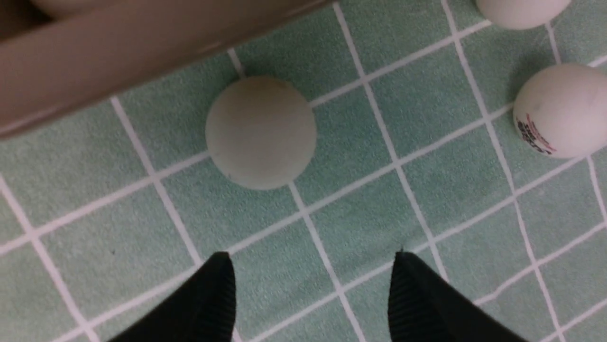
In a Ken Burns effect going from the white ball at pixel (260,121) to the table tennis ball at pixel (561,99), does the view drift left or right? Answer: right
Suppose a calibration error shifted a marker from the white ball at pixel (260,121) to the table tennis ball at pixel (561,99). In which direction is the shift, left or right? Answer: right
